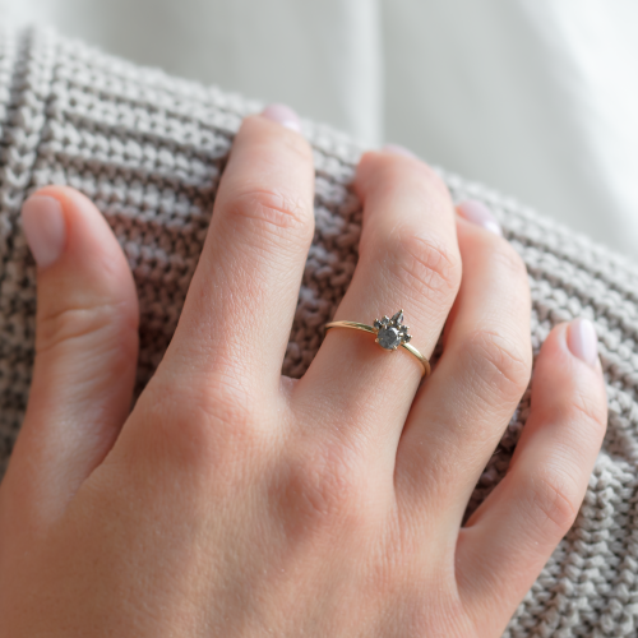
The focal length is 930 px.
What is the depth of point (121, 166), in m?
0.177
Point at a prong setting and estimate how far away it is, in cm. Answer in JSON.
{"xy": [392, 331], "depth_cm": 15.6}
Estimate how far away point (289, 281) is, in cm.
16.2
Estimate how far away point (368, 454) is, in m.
0.155
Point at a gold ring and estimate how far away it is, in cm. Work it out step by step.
Location: (387, 334)
Opposite edges: (327, 323), (429, 361)
Apparent span = √((429 - 327)² + (361 - 323)²) = 109 px
Physical span ≈ 1.8 cm
Distance from the camera = focal length · physical span / apparent span = 930 · 1.8 / 109 = 15.4 cm
